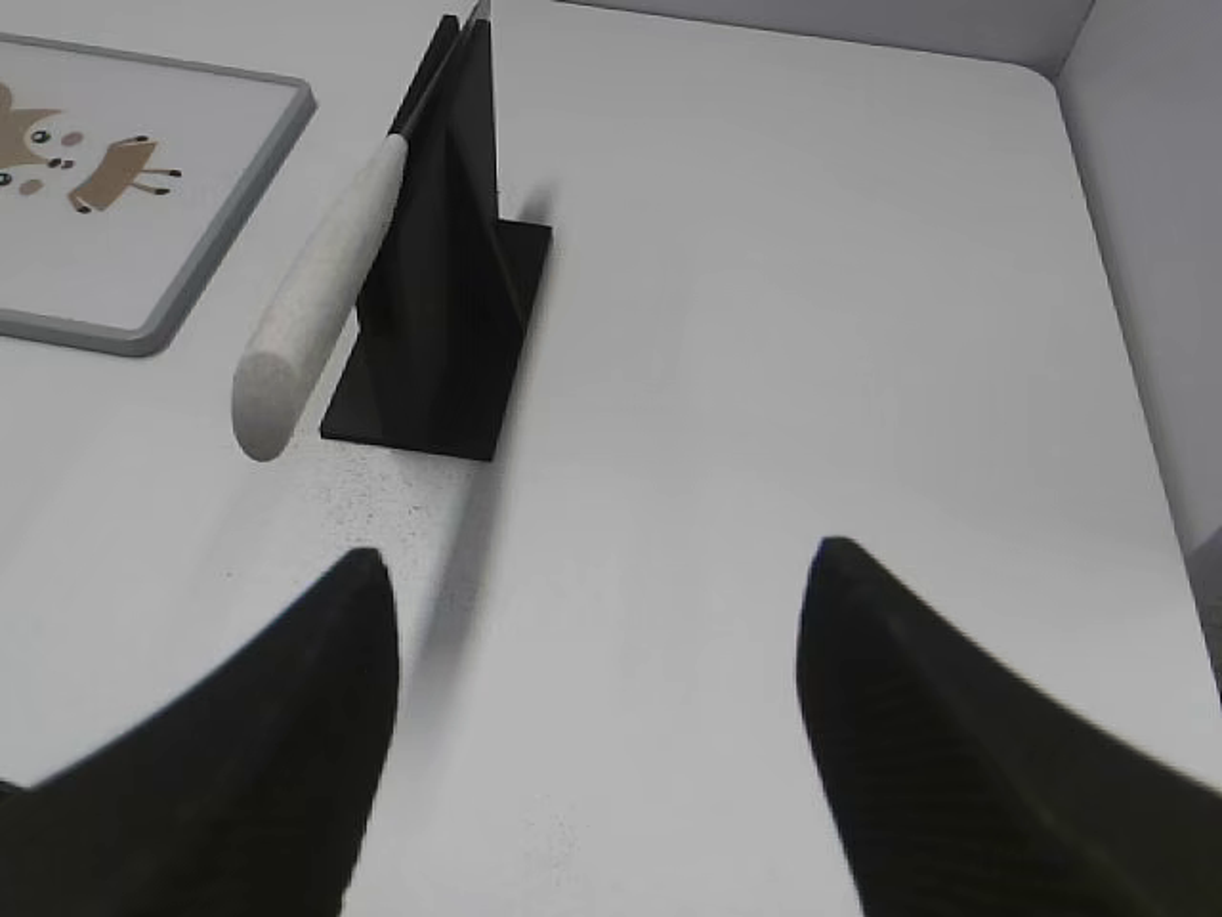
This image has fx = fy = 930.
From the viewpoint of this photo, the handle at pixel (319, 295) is 27.3 centimetres away.
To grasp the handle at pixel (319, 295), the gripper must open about 2.0 centimetres.
